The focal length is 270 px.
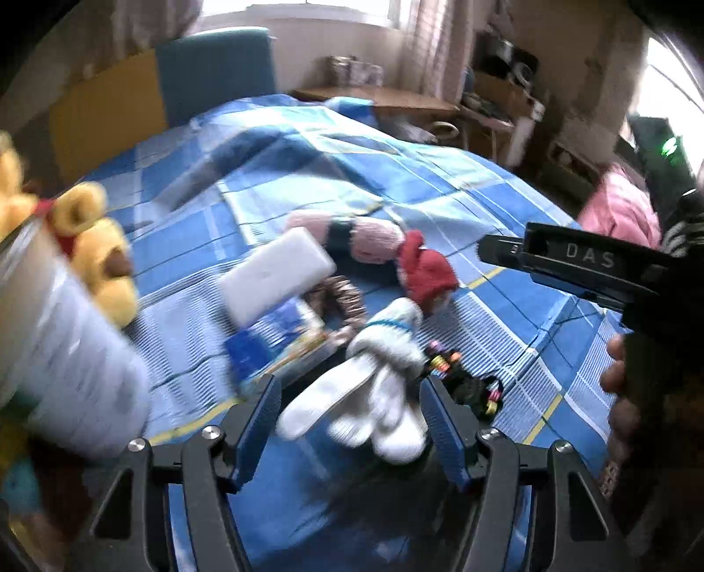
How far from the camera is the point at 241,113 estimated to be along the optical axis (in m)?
0.452

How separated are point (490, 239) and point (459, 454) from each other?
134mm

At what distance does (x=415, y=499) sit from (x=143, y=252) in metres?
0.394

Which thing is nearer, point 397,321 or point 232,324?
point 397,321

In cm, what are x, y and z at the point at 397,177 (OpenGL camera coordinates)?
(8.0, 21.3, -40.2)

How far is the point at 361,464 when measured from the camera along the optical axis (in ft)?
0.536

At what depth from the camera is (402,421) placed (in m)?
0.149

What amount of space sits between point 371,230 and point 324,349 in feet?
0.429

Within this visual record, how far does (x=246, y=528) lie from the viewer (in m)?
0.125

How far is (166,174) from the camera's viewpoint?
408mm

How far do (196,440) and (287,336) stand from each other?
12.7 centimetres

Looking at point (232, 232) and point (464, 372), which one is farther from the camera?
point (232, 232)

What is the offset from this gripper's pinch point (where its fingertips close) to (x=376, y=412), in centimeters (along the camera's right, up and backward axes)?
(1.6, -2.5, -1.7)

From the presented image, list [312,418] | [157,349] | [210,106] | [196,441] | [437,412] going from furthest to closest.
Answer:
[210,106] → [157,349] → [312,418] → [437,412] → [196,441]

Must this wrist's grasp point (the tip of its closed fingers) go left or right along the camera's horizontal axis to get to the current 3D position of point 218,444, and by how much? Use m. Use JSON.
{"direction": "left", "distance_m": 0.038}

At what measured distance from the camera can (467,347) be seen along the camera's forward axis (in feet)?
0.742

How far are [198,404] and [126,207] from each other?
446 millimetres

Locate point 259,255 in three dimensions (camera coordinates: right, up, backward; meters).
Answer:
(-0.081, 0.047, -0.231)

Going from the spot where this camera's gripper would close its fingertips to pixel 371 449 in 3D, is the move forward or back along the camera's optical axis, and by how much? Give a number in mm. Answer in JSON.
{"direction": "forward", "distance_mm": 40}

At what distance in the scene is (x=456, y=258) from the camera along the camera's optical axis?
298mm

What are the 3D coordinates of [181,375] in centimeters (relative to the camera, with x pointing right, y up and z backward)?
(-14.1, -5.6, -19.0)

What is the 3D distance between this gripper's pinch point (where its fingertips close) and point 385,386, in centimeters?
3.6

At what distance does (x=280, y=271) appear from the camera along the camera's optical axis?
0.226 m

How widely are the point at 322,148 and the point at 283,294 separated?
0.307m

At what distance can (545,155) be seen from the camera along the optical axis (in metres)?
1.452

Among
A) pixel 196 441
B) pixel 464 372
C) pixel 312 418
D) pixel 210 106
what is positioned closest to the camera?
pixel 196 441

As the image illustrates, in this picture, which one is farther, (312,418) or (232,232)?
(232,232)
